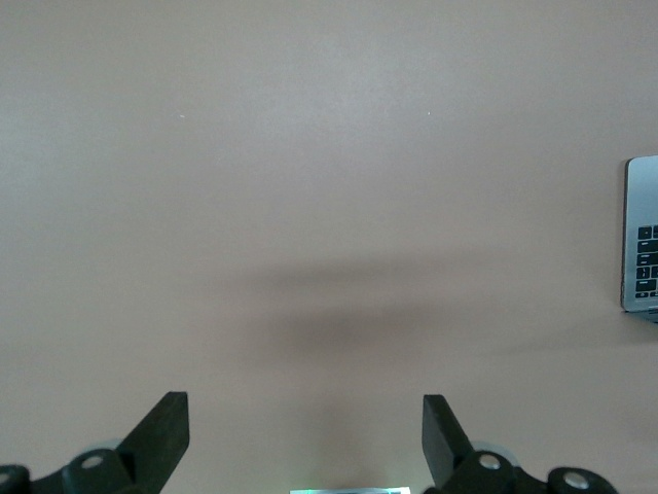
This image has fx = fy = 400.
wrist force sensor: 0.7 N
Operator: Of the point at (411, 455) and the laptop at (642, 238), which is a longer way from the camera?
Robot: point at (411, 455)
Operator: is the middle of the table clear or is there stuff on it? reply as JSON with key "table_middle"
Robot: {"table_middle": "clear"}
Operator: how far away is the point at (547, 233) from the camera in this shot
[cm]
Robot: 53.7
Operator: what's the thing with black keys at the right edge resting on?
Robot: the plain beige-grey tabletop
Operator: Estimate the real-world distance between the point at (547, 233) and the laptop at (642, 238). [cm]
Robot: 12.3
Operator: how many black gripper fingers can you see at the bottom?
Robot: two
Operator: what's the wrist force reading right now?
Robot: 0.7 N
